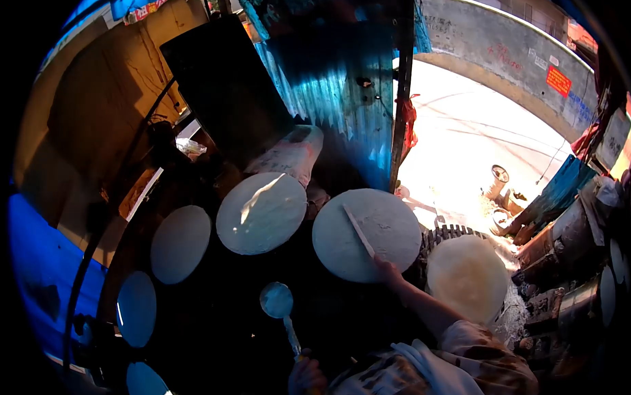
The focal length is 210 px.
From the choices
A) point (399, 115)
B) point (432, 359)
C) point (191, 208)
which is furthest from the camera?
point (399, 115)

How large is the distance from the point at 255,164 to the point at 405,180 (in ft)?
5.383

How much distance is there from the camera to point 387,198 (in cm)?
78.3

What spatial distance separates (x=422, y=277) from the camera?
673 millimetres

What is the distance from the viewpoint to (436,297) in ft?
1.832

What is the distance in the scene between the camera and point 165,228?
0.824m

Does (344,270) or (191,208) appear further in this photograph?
(191,208)

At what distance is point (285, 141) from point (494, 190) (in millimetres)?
2242

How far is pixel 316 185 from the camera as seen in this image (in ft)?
5.321

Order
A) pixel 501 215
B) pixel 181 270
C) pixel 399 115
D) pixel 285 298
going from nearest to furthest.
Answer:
1. pixel 285 298
2. pixel 181 270
3. pixel 399 115
4. pixel 501 215

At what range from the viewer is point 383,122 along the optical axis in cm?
106.8

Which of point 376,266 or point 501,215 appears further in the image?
point 501,215

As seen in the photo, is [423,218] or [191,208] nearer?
[191,208]

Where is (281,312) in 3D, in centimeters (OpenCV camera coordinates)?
(-9.4, 30.2, 49.0)

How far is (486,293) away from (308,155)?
1118 mm

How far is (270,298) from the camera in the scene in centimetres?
50.9

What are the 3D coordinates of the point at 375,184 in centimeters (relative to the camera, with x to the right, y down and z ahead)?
(42.7, -9.2, 144.4)

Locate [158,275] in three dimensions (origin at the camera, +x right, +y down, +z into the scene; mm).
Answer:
(-696, 326, 680)

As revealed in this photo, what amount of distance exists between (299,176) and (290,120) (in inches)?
18.61

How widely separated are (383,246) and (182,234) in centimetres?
82.4

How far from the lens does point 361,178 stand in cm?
145.9

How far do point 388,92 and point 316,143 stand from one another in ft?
1.734

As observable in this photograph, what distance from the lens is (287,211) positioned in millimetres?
742
